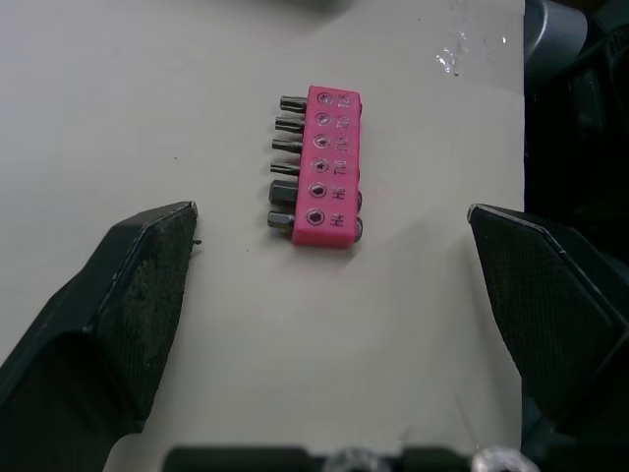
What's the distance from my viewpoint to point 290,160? Approx. 4.4 inches
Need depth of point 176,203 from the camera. Approx. 3.8 inches
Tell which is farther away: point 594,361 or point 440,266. Point 440,266
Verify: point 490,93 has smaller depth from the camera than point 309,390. Nope
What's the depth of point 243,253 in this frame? Approx. 3.9 inches
